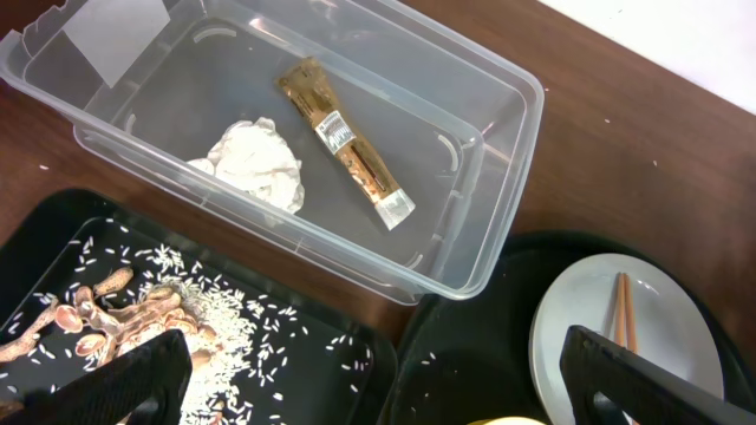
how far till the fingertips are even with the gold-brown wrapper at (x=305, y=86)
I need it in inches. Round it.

Approx. 11in.

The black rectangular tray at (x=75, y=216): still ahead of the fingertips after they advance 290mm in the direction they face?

no

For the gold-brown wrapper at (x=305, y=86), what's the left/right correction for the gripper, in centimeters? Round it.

Roughly 6cm left for the gold-brown wrapper at (x=305, y=86).

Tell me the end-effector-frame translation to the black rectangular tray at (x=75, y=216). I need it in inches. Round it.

Shift 9in left, 2in down and 7in forward.

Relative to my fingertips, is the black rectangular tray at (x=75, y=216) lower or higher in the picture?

The black rectangular tray at (x=75, y=216) is higher in the picture.

